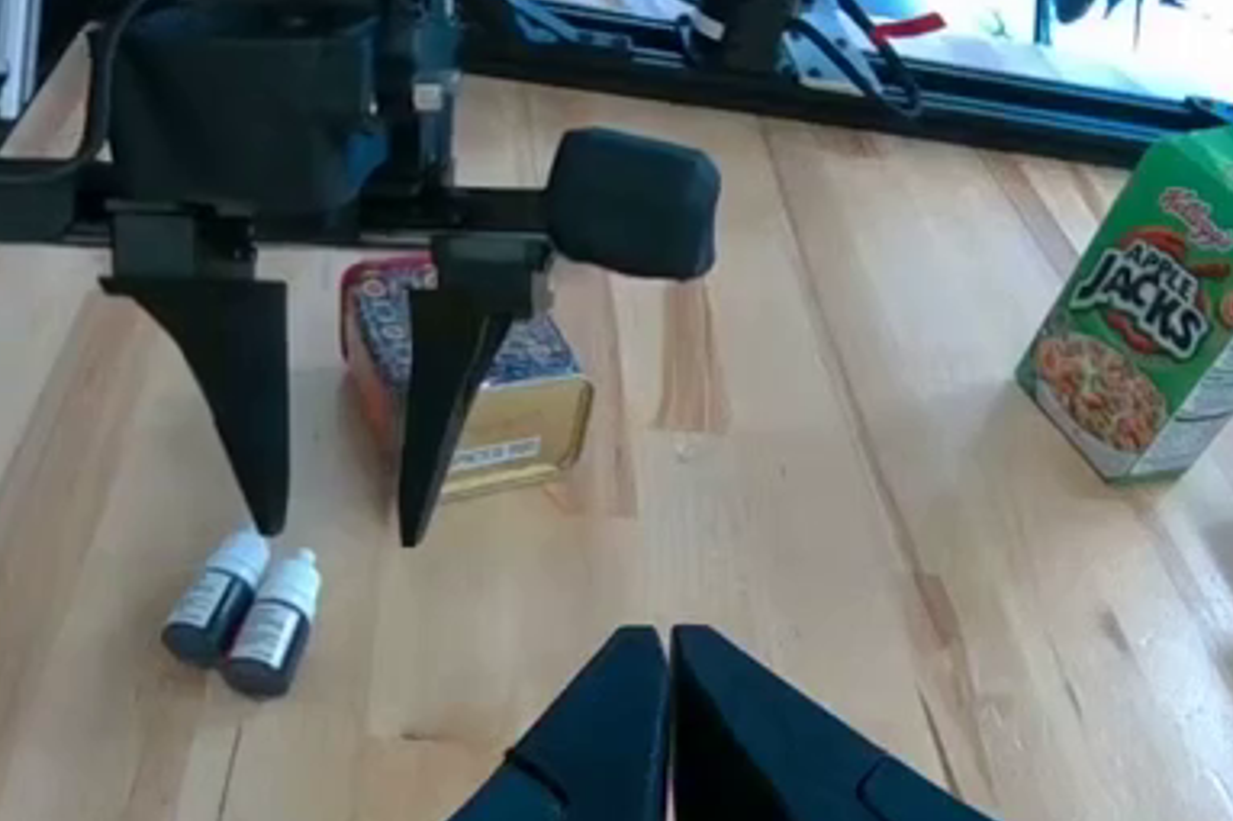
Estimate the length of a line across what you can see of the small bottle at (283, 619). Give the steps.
Actual span ≈ 4.3 cm
Edges: (245, 693), (314, 562)
Span in the image = √((314 − 245)² + (693 − 562)²) = 148 px
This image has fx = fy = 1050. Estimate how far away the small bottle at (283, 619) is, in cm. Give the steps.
Depth = focal length × actual span ÷ span in the image = 1050 × 4.3 ÷ 148 = 30.5 cm
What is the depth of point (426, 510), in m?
0.29
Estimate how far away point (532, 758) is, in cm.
7.5
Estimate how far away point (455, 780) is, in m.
0.29
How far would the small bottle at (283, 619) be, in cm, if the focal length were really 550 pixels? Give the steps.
Depth = focal length × actual span ÷ span in the image = 550 × 4.3 ÷ 148 = 16.0 cm
